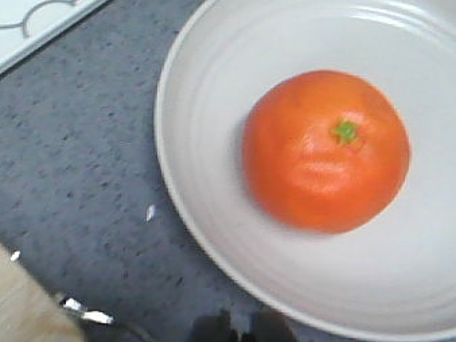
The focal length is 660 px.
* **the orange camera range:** 259 millimetres.
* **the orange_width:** 70 millimetres.
